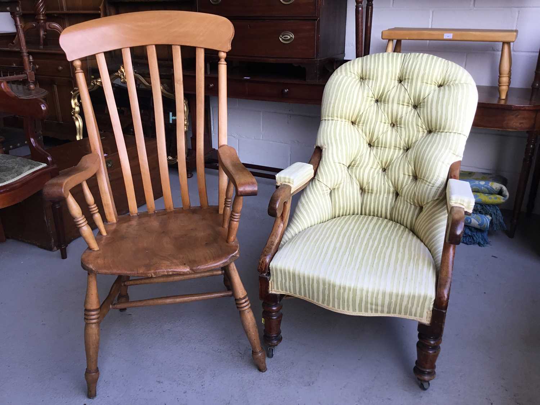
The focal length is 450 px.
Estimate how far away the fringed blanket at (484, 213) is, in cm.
236.9
